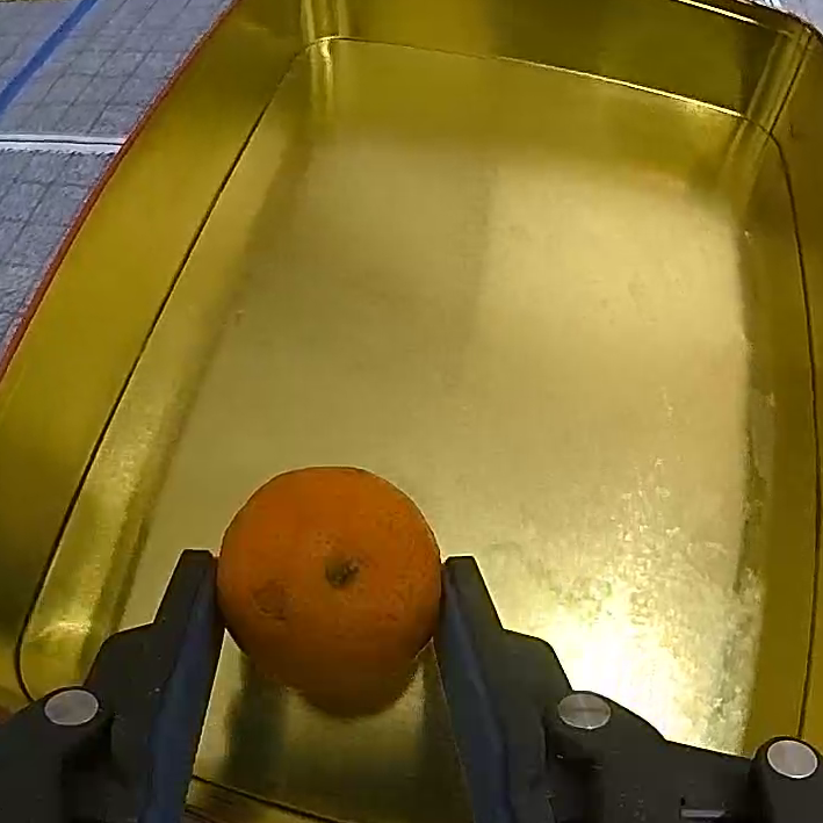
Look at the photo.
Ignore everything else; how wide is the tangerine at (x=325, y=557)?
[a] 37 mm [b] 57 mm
[a]
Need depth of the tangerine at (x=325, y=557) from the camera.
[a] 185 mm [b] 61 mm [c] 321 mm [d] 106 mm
[d]
